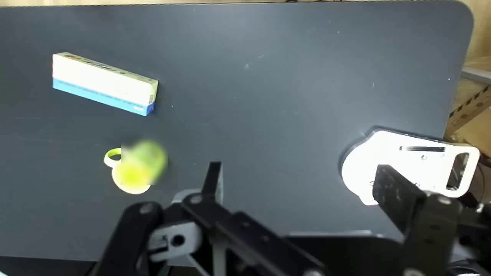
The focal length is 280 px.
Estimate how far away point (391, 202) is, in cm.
14.1
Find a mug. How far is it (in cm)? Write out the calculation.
Pixel: (139, 168)
Edges: (111, 175), (167, 160)
Size in pixels = √((167 − 111)² + (175 − 160)²) = 58 px
True size ≈ 13.0 cm
Depth = focal length × true size ÷ size in pixels = 280 × 13.0 ÷ 58 = 62.8 cm
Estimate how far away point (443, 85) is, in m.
0.582
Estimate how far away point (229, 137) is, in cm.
66.1
